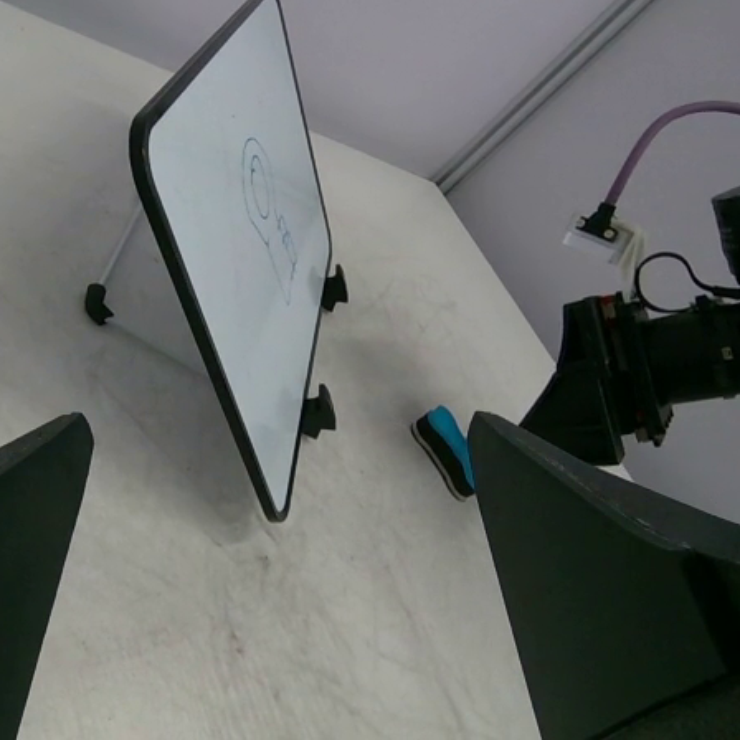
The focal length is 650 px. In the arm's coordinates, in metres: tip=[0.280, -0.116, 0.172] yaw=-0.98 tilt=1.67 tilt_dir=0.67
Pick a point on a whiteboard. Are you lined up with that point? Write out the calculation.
Whiteboard: pixel (220, 144)
Going straight down, the gripper lands at: (23, 656)
Error right in the picture ~ -0.013 m (measured in the arm's xy plane; from this camera angle, the point appears right of the landing spot)
Error up in the picture ~ 0.184 m
Picture right, in the arm's axes = (cos(yaw), sin(yaw)) = (cos(-0.98), sin(-0.98)) = (0.557, -0.830)
Picture up, in the arm's axes = (-sin(yaw), cos(yaw)) = (0.830, 0.557)
Move = error right * picture right + error up * picture up = -0.013 * (0.557, -0.830) + 0.184 * (0.830, 0.557) = (0.145, 0.113) m
Target = tip + move = (0.280, -0.116) + (0.145, 0.113) = (0.425, -0.003) m
Distance to move = sqrt(0.145**2 + 0.113**2) = 0.184 m
Lined up (within 0.02 m)? 0.184 >= 0.02, so no
